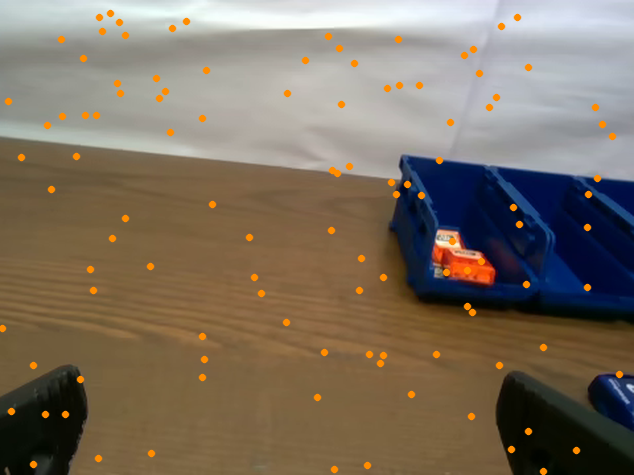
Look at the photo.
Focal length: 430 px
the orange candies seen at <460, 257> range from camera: 38.9 cm
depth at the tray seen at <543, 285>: 37.4 cm
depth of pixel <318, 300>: 37.8 cm
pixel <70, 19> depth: 51.1 cm
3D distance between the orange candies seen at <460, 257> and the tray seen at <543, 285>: 6.9 cm
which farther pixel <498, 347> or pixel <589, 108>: pixel <589, 108>
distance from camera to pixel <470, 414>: 29.9 cm
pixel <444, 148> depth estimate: 60.7 cm
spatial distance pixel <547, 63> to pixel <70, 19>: 59.9 cm
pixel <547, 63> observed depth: 55.4 cm
